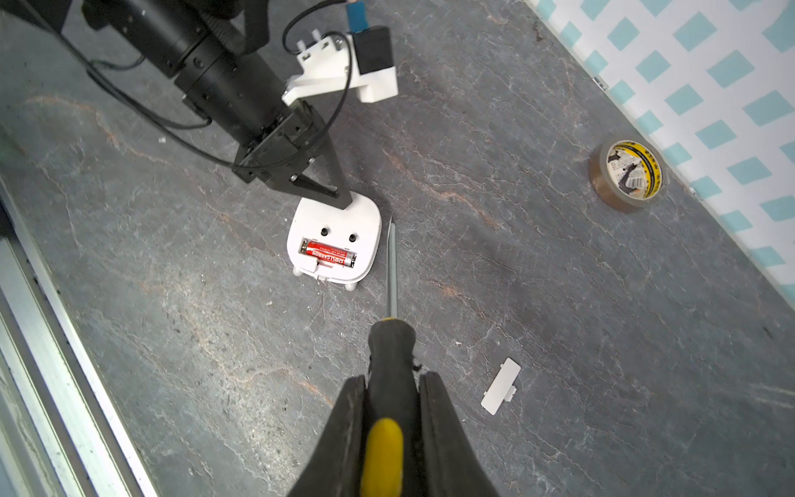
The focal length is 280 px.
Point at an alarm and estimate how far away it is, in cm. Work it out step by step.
Pixel: (365, 232)
Edge pixels: (291, 224), (377, 248)
Size in pixels = √((377 - 291)² + (248 - 224)²) = 89 px
Real size ≈ 9.3 cm
Depth = focal length × real size / size in pixels = 280 × 9.3 / 89 = 29.3 cm
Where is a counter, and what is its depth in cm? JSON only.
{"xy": [516, 257], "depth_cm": 34.8}
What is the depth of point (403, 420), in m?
0.07
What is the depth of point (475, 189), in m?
0.36
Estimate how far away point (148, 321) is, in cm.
28.4
